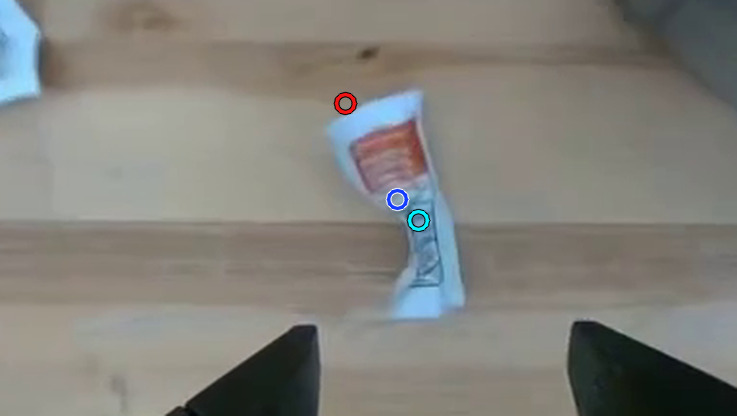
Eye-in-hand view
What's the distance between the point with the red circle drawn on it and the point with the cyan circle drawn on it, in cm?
Just about 3.7 cm.
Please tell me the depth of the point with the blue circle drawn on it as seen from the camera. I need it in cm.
It's 16.8 cm away.
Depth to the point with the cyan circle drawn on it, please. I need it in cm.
Estimated at 16.9 cm.
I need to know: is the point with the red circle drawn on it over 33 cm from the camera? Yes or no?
No
